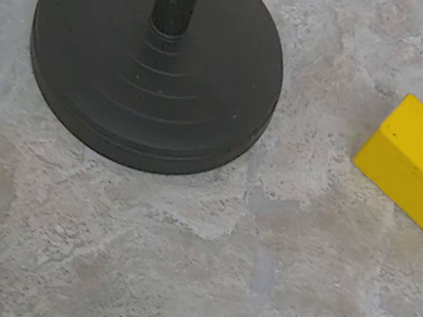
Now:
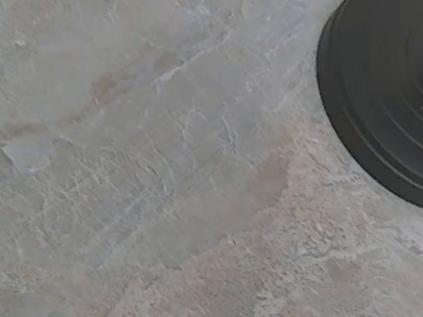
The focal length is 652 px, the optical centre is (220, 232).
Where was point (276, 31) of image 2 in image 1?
out of view
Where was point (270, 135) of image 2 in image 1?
out of view
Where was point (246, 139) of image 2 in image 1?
out of view
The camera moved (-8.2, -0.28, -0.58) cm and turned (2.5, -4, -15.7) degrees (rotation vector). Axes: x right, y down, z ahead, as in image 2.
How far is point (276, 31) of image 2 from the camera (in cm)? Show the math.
Match in image 1: out of view, so can't triangulate
Depth by eye ~ 28.5 cm
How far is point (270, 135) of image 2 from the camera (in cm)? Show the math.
Match in image 1: out of view, so can't triangulate
Depth by eye ~ 26.5 cm
